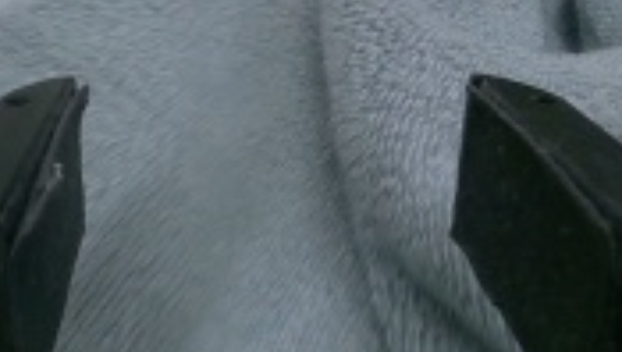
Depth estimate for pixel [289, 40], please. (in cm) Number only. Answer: 18.1
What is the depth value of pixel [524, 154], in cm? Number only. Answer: 8.9
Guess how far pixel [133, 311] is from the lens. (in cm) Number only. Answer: 12.5
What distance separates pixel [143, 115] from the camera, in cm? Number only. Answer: 15.4
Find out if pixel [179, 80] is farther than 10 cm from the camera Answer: Yes
